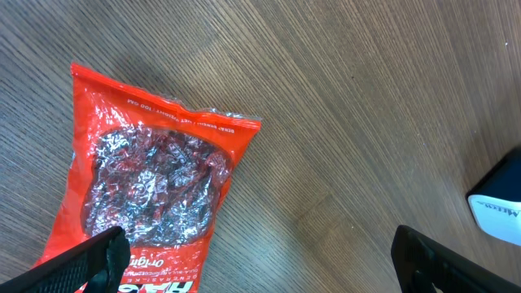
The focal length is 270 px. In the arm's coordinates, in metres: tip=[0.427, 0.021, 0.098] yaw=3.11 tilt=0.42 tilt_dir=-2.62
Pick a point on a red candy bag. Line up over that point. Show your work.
Red candy bag: at (158, 150)
Going straight down, the gripper lands at: (214, 171)
Gap right in the picture ≈ -0.033 m
Gap up in the picture ≈ 0.018 m
Picture right, in the arm's axes = (cos(yaw), sin(yaw)) = (cos(3.11), sin(3.11)) = (-1.000, 0.032)
Picture up, in the arm's axes = (-sin(yaw), cos(yaw)) = (-0.032, -1.000)
Move = gap right × picture right + gap up × picture up = -0.033 × (-1.000, 0.032) + 0.018 × (-0.032, -1.000) = (0.032, -0.019) m
Goal = tip + move = (0.427, 0.021) + (0.032, -0.019) = (0.459, 0.002) m
Distance to move = √(0.032² + (-0.019)²) = 0.037 m
Lined up to begin with (within 0.02 m)? 0.037 ≥ 0.02, so no
